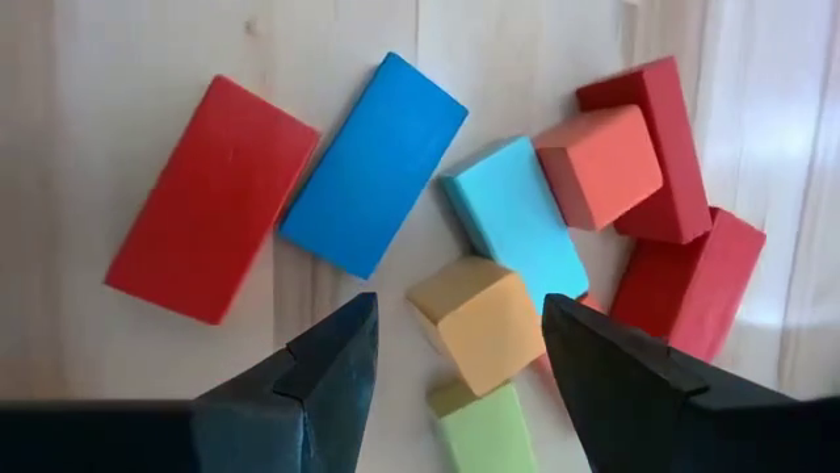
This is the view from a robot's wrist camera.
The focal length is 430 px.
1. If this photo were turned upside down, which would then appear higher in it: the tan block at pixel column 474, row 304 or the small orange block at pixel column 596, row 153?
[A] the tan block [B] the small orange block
[A]
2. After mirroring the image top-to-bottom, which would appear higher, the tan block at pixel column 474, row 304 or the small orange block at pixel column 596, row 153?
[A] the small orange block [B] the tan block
[B]
